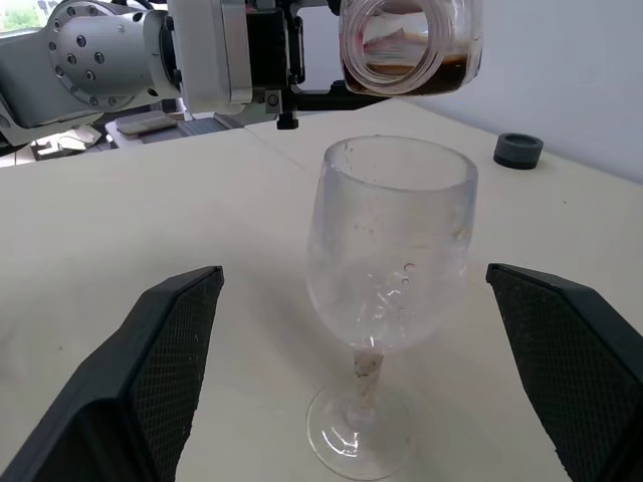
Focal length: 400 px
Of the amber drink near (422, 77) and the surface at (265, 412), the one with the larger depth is the surface at (265, 412).
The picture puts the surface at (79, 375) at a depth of 0.060 m.
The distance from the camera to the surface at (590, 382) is 0.066 m.
